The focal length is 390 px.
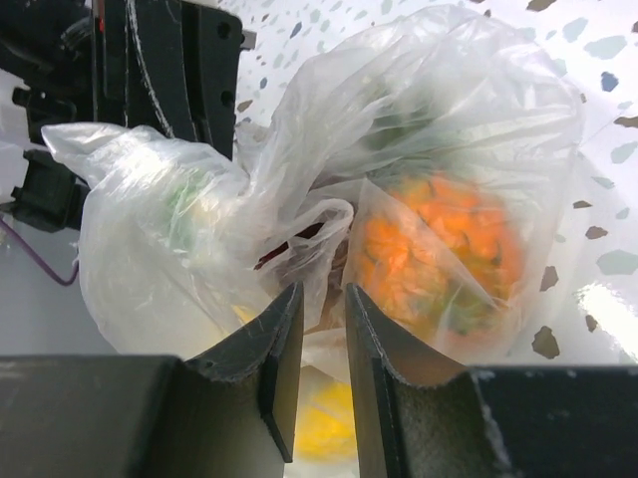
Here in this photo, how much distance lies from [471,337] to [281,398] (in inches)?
4.87

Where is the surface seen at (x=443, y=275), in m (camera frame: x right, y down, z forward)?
(0.055, 0.014, 0.185)

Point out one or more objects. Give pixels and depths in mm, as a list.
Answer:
- orange fruit [439,250]: 188 mm

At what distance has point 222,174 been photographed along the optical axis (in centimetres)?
15.8

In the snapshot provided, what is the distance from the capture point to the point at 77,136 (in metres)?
0.165

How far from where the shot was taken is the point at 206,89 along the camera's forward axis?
187 millimetres

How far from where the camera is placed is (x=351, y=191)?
0.755 ft

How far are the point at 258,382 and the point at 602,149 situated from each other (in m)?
0.283

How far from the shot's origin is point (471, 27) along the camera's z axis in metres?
0.214

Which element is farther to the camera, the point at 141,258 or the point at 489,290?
the point at 489,290

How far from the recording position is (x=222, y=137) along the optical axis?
0.190 m

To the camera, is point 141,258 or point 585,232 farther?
point 585,232

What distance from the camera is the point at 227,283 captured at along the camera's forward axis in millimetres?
164

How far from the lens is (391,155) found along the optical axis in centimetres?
23.0

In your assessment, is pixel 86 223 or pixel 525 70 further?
pixel 525 70

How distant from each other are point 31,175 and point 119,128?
1.270 feet

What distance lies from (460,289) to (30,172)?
0.503m

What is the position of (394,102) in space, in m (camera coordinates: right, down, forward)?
(0.038, -0.080, 0.220)
